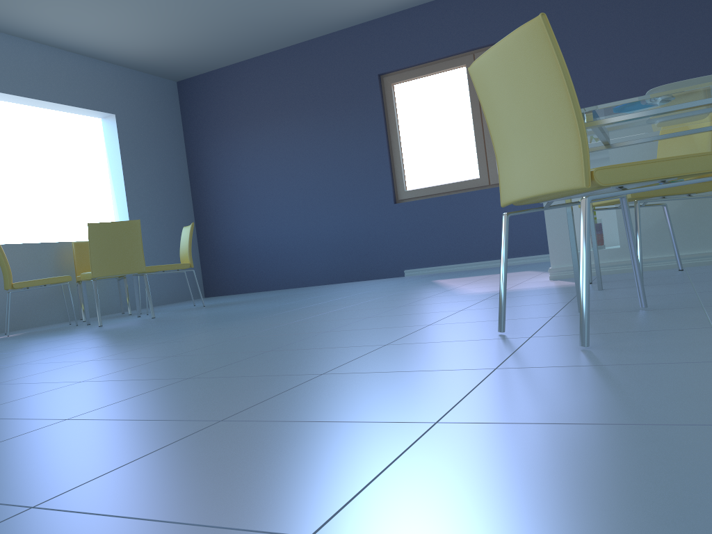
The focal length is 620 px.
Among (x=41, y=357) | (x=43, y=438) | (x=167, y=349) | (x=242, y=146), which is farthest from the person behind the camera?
(x=242, y=146)

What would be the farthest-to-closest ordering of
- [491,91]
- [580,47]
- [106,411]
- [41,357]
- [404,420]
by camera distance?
[580,47] > [41,357] > [491,91] > [106,411] > [404,420]

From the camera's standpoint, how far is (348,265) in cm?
625

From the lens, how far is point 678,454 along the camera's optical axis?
648mm

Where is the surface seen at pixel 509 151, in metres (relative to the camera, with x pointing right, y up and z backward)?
(0.38, 0.28, -1.52)

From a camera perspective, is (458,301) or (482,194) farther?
(482,194)

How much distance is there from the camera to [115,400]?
1.37 meters

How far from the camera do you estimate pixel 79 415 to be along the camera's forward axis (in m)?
1.25

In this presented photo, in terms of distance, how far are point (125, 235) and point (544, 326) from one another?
3365 millimetres

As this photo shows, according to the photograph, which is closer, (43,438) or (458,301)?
(43,438)

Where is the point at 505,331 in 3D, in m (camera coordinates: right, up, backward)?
(0.40, -0.17, -1.66)

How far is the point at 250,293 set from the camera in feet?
21.7

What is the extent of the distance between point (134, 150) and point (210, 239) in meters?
1.26

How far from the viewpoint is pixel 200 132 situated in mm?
6971

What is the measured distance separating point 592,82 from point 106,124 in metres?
4.65

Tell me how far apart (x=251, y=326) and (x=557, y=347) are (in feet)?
5.53

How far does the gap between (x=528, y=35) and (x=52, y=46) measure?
18.2ft

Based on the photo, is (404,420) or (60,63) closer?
(404,420)

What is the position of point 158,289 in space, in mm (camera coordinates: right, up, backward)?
(-2073, -238, -6485)

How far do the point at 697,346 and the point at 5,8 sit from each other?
539 cm

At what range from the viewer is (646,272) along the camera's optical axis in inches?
116

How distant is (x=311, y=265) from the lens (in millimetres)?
6448

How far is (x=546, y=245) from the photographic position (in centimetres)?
538
